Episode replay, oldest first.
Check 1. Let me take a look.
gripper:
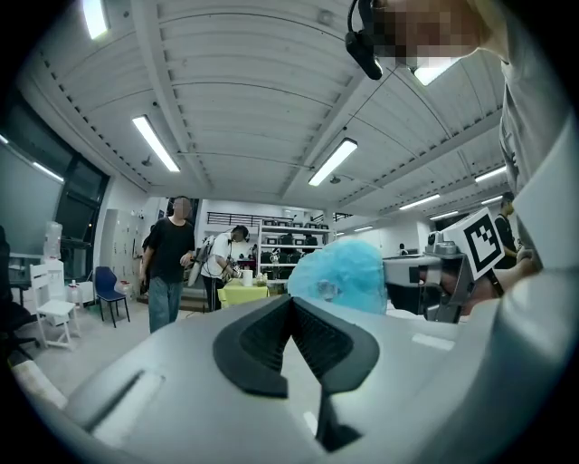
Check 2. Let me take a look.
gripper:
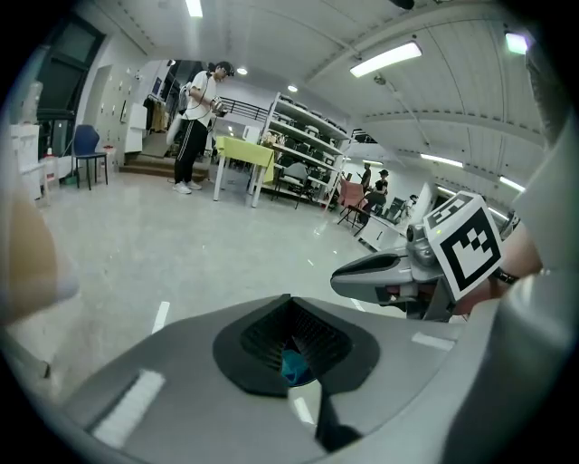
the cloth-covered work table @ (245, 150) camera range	1.43 metres
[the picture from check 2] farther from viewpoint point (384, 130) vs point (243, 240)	point (384, 130)
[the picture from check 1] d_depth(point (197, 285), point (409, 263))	3.05 metres
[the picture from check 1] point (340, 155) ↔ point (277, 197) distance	2.37 metres
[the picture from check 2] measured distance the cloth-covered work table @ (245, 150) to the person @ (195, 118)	0.76 metres
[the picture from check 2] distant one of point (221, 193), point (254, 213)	point (221, 193)
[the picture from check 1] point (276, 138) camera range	1.86 metres
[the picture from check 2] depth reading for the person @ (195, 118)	1.15 metres
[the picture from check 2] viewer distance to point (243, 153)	1.44 metres
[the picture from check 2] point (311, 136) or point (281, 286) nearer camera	point (281, 286)
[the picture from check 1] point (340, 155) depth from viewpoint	1.68 metres
